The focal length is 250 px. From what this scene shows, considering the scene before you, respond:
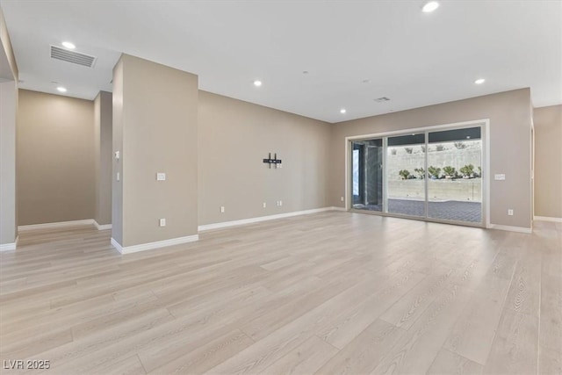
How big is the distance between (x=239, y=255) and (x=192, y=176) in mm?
1752

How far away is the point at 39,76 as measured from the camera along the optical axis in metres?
4.59

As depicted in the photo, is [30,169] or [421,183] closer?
[30,169]

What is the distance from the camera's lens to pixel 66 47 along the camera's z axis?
11.8ft

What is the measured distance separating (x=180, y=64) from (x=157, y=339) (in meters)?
4.03

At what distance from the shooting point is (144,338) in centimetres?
178

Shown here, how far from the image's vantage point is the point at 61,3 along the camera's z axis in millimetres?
2695

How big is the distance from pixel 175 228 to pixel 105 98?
11.6 ft

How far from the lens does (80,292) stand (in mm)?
2506

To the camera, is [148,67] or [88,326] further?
[148,67]

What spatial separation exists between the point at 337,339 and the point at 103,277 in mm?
2727

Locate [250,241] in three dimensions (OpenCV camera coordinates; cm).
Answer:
(-55, 98, 451)

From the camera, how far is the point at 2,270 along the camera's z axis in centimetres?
304

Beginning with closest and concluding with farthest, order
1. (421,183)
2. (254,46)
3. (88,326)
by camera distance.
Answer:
(88,326)
(254,46)
(421,183)

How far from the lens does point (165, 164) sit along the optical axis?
13.6 feet

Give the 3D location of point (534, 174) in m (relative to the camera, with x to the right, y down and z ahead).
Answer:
(6.68, -0.35, 6.49)

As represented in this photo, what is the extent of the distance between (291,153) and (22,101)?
20.5 ft

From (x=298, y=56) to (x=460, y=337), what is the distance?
12.9 feet

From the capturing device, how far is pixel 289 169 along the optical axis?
7.36 m

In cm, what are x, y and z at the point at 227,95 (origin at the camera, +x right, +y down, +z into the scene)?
(-125, -217, 579)

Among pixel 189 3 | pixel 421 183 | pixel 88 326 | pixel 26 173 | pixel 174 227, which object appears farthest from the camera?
pixel 421 183

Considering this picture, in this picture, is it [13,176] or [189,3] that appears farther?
[13,176]

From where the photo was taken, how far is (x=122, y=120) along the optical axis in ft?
12.3
